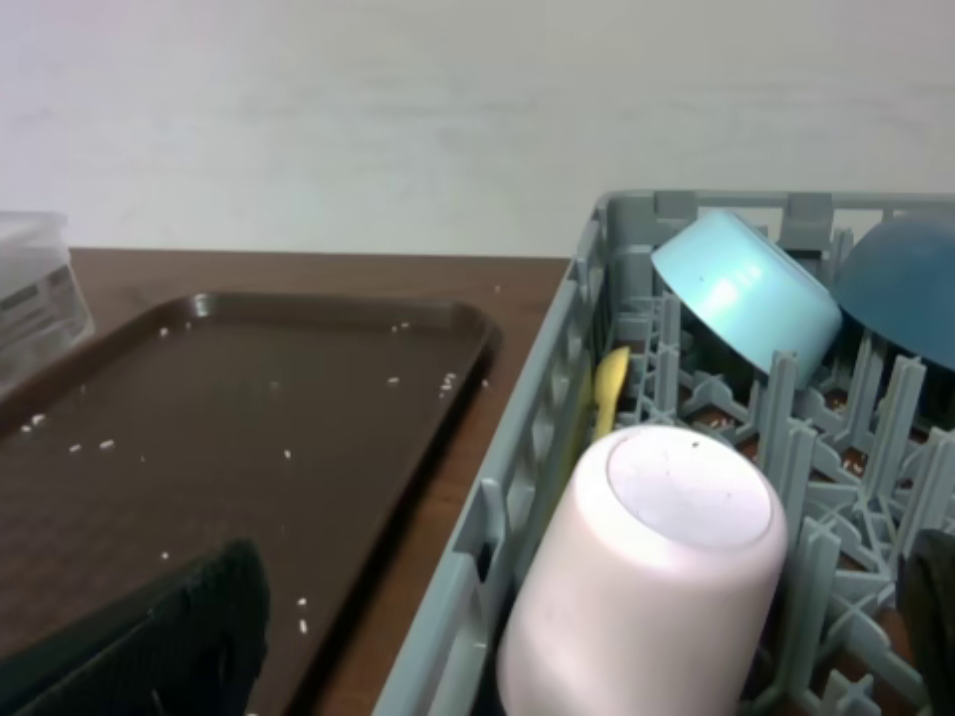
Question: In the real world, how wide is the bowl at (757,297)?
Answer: approximately 5.6 centimeters

